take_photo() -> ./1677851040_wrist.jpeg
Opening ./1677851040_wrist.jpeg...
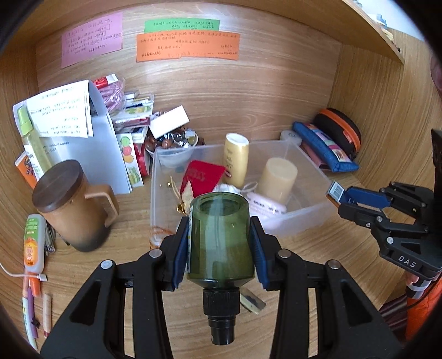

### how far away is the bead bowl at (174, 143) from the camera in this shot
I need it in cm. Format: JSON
{"answer_cm": 30.4}

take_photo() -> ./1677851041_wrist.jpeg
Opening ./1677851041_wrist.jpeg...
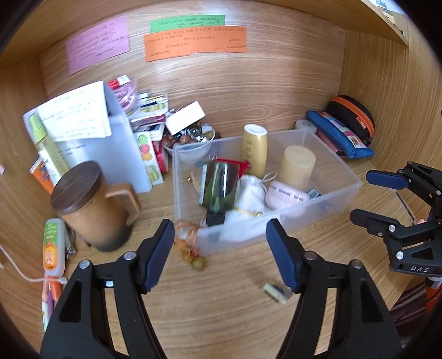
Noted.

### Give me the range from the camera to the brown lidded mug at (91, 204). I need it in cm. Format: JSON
{"answer_cm": 15.2}

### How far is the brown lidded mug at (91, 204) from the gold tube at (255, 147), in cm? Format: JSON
{"answer_cm": 22.9}

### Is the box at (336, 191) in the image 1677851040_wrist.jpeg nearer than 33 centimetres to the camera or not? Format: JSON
{"answer": true}

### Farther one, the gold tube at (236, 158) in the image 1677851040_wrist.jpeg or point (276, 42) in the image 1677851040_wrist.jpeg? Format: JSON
{"answer": "point (276, 42) in the image 1677851040_wrist.jpeg"}

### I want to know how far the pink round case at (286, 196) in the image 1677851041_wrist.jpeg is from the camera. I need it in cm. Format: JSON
{"answer_cm": 20.4}

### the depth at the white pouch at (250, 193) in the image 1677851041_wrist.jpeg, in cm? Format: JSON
{"answer_cm": 22.1}

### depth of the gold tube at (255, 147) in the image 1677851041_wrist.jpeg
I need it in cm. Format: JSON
{"answer_cm": 23.9}

